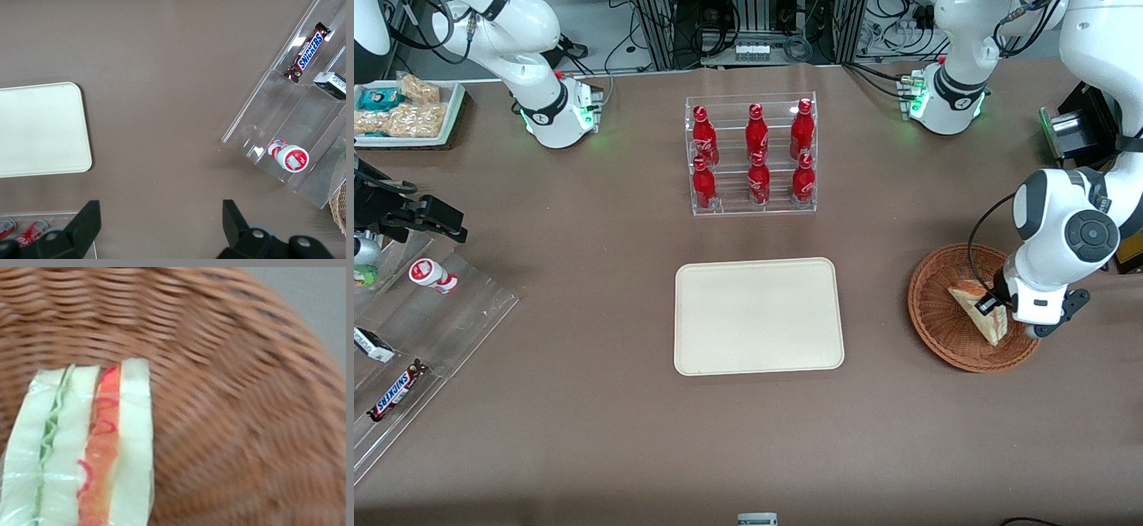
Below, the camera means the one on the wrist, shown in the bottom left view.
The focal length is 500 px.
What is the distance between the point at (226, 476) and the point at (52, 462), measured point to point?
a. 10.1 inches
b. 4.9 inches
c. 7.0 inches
b.
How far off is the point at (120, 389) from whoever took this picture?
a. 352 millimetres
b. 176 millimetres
b.
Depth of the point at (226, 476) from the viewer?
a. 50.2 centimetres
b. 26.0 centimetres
b.
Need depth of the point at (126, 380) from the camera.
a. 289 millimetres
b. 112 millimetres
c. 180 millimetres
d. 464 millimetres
c.
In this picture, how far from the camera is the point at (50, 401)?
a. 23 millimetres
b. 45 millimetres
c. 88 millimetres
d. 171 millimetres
d.
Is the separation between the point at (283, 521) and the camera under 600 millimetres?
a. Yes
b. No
a.
